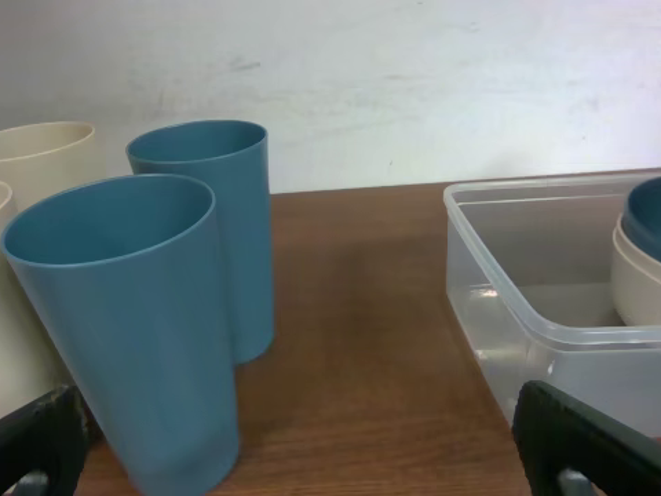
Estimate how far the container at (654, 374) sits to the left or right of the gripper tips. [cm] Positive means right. 18.3
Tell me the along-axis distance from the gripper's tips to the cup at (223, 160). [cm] 19.2
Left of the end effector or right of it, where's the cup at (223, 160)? left
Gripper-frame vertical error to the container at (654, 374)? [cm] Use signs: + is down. 8.8
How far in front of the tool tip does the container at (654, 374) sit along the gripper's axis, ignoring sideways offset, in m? 0.108
